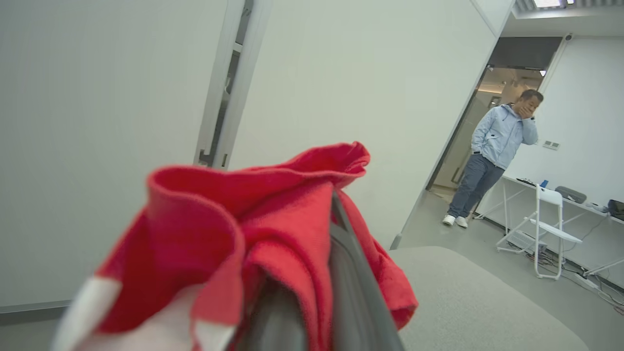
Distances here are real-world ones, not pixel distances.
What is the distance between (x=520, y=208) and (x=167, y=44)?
130.05 inches

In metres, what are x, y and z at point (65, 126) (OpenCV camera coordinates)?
(-0.460, -0.091, 0.428)

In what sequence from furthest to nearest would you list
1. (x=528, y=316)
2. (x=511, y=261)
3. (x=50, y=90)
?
(x=511, y=261) → (x=528, y=316) → (x=50, y=90)

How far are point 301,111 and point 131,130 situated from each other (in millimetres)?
393

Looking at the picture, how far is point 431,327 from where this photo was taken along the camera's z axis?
0.458 meters

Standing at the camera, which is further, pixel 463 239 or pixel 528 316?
pixel 463 239

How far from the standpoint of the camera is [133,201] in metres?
0.541

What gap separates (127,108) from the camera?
470 mm

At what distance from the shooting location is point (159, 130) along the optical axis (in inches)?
20.28

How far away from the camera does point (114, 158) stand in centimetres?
49.0

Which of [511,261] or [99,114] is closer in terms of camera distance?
[99,114]

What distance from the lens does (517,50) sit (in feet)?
9.108

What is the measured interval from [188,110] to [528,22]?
3.614 meters

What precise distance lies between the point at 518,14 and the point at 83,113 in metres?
3.761

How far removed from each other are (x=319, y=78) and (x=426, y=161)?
0.646 metres

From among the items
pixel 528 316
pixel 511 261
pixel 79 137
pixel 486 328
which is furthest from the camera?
pixel 511 261

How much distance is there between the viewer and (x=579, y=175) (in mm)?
2208

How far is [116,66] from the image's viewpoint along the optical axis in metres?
0.433

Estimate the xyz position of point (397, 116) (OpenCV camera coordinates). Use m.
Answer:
(0.305, -0.208, 0.842)

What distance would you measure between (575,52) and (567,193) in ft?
4.790

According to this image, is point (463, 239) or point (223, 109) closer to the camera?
point (223, 109)

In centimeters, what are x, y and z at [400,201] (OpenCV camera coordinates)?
(39.5, 11.5, 104.9)

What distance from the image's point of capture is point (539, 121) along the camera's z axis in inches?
99.18
